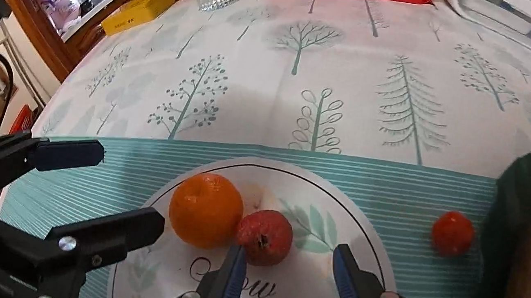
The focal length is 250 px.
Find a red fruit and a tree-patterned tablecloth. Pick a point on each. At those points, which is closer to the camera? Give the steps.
Red fruit: pixel (264, 237), depth ≈ 12.7 cm
Tree-patterned tablecloth: pixel (247, 76), depth ≈ 23.1 cm
Compare the depths: 12.7 < 23.1
Closer: red fruit
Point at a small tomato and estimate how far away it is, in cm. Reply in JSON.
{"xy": [452, 233], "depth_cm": 11.9}
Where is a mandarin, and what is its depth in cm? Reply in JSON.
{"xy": [205, 210], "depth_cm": 12.9}
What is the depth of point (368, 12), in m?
0.28
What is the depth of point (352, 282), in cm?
8.6
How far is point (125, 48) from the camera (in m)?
0.34
